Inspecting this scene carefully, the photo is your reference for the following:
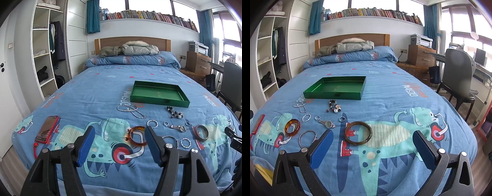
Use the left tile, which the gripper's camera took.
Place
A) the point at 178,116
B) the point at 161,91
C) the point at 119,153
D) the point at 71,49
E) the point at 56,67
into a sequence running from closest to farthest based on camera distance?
1. the point at 119,153
2. the point at 178,116
3. the point at 161,91
4. the point at 56,67
5. the point at 71,49

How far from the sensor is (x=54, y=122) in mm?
332

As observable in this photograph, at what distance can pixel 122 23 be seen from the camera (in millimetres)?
1475

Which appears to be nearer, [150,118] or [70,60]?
[150,118]

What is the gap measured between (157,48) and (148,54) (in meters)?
0.247

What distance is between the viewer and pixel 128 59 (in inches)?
52.47

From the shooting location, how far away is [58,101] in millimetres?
499

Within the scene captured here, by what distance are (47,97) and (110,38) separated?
1.585 m

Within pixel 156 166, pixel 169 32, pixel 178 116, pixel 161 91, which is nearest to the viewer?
pixel 156 166

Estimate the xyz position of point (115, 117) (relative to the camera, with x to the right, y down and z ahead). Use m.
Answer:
(-0.023, 0.073, 0.356)

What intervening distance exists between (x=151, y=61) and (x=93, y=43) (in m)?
1.295

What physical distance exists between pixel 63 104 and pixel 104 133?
32.4cm

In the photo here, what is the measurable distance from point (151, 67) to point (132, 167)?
4.036 feet

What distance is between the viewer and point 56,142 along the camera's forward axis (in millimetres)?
252

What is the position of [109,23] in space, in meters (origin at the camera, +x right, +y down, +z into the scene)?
(-0.241, -1.563, 1.490)

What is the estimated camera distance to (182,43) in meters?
1.463

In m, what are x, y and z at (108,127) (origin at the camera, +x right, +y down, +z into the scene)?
(-0.045, 0.100, 0.316)

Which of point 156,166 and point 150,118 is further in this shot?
point 150,118

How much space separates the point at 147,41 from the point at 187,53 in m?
0.955

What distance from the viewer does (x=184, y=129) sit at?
0.267 meters

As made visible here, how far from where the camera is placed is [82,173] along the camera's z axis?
0.562 ft

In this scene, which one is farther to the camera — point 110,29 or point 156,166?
point 110,29

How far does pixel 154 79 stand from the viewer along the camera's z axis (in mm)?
740
